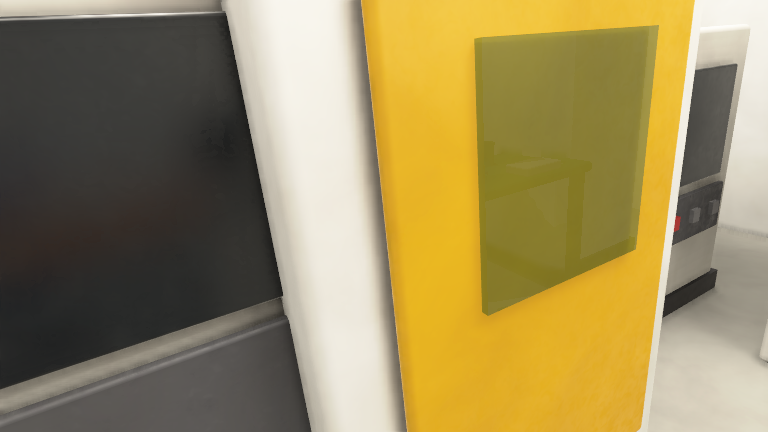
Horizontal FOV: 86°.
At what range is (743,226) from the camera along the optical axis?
3217mm

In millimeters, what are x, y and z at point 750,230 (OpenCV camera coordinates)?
(2825, 112, 3184)

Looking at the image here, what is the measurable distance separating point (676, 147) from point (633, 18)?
39.6cm

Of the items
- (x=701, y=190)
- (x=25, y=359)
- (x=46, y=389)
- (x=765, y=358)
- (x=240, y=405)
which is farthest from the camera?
(x=701, y=190)

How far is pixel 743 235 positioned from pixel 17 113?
4198 mm

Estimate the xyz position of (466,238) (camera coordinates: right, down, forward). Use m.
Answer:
(0.160, 0.043, 0.799)

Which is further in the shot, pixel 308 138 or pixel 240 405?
pixel 240 405

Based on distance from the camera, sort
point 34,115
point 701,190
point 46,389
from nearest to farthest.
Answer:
point 34,115, point 46,389, point 701,190

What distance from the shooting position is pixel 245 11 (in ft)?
1.963

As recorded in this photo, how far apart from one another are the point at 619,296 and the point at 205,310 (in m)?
1.037

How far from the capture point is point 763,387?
178.8 cm

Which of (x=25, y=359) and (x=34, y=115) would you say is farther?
(x=25, y=359)

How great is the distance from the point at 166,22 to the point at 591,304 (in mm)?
1111

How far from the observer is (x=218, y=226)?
0.783m

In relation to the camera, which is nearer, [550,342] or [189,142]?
[189,142]

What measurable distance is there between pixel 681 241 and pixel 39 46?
271.8 centimetres

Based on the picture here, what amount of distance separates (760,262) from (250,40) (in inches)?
138.88

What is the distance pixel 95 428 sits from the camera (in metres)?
0.757

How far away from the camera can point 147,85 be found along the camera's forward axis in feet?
2.217

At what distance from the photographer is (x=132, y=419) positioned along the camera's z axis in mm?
785

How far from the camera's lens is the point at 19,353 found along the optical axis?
2.223 feet

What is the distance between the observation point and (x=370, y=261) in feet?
2.506

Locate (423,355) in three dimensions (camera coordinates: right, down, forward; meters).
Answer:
(0.078, 0.276, 0.817)
